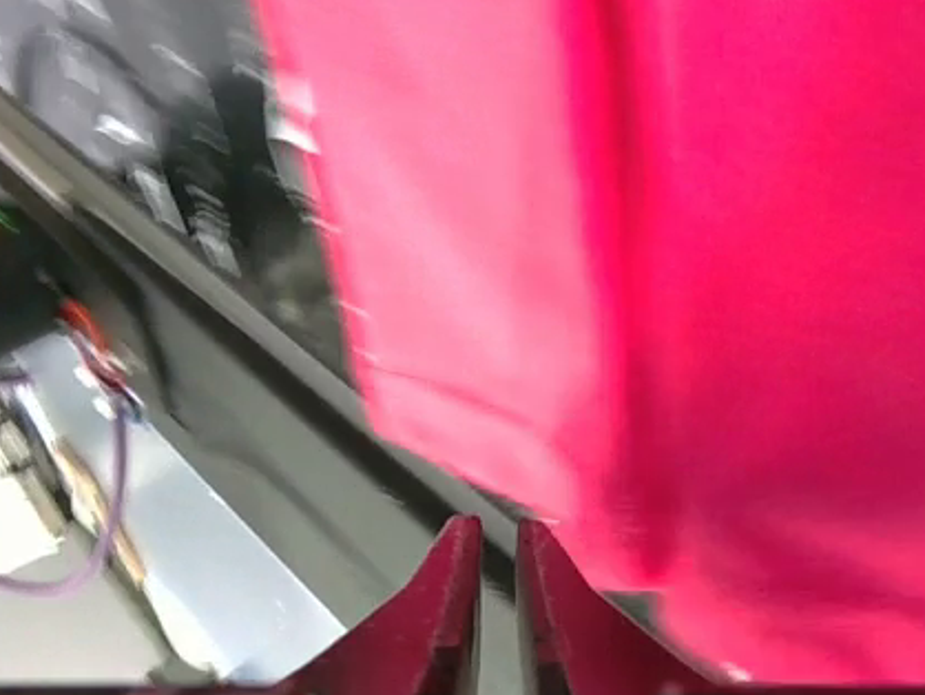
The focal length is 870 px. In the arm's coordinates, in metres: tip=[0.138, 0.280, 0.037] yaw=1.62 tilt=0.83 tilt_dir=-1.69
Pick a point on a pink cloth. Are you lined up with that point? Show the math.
Pink cloth: pixel (766, 213)
Where the gripper would land if lowered vertically: (576, 478)
Offset right in the image ≈ 0.023 m
Offset up in the image ≈ 0.061 m
Image right, in the arm's axes = (cos(yaw), sin(yaw)) = (cos(1.62), sin(1.62)) = (-0.049, 0.999)
Image up, in the arm's axes = (-sin(yaw), cos(yaw)) = (-0.999, -0.049)
Move = offset right · image right + offset up · image up = 0.023 · (-0.049, 0.999) + 0.061 · (-0.999, -0.049) = (-0.062, 0.020) m
Goal = tip + move = (0.138, 0.280) + (-0.062, 0.020) = (0.076, 0.300) m
Length of the move = √((-0.062)² + 0.020²) = 0.065 m
Lined up (within 0.02 m)? 0.065 ≥ 0.02, so no
